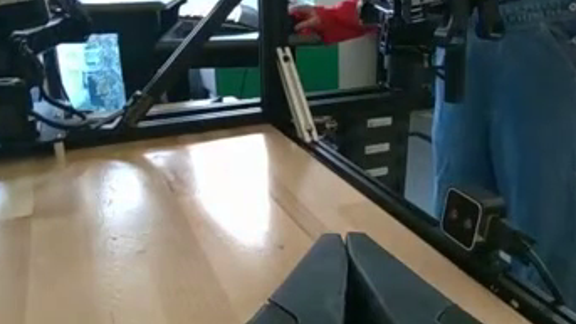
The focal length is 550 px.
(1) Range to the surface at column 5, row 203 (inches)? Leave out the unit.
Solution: 23
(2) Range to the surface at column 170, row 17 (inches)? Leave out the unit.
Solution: 48
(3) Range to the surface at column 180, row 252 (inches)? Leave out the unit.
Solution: 19
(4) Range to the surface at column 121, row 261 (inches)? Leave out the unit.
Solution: 18
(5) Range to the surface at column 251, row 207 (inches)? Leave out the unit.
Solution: 22
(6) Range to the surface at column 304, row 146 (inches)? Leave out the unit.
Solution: 29
